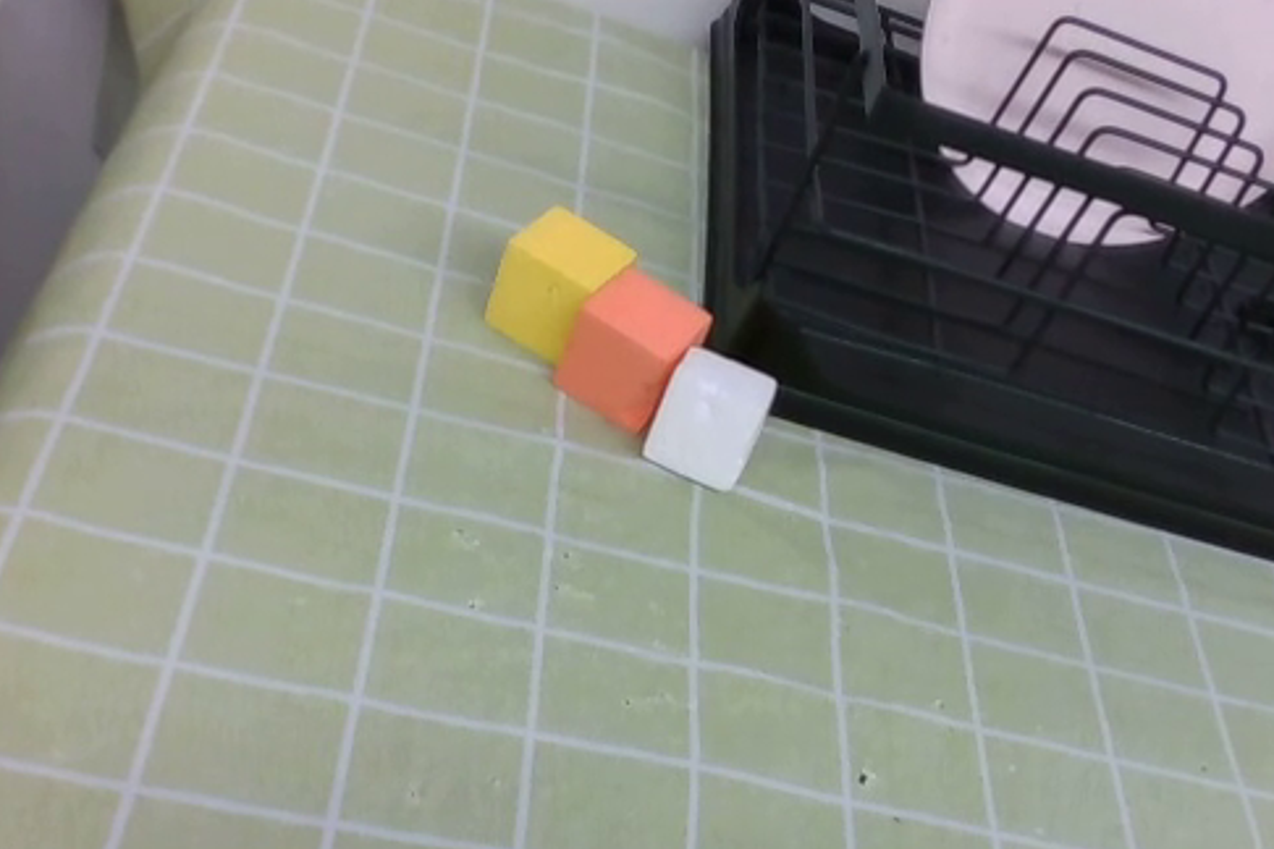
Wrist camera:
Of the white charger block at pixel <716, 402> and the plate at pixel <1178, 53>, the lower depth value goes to the white charger block.
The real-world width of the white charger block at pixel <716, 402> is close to 3.3 cm.
